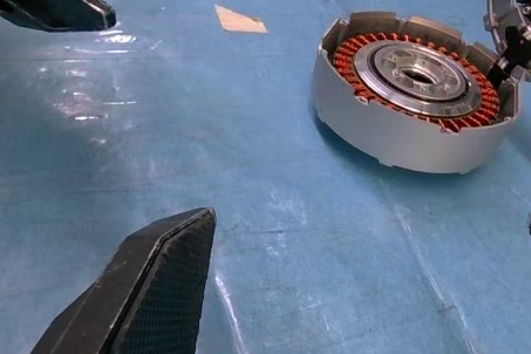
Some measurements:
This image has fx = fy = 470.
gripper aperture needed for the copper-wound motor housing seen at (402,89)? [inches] 3.8 in
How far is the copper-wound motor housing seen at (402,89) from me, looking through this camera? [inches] 8.4 in
